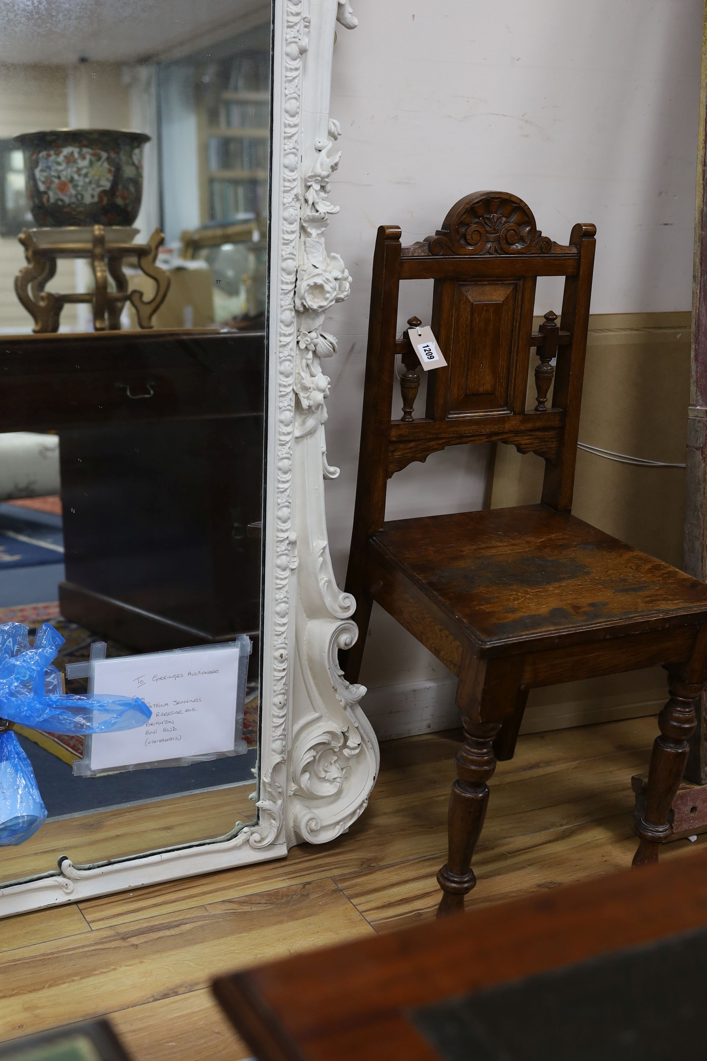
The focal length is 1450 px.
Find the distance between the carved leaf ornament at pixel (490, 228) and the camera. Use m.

2.43

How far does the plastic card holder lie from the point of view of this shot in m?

2.37

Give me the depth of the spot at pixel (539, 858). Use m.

2.50

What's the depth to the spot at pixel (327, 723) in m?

2.44

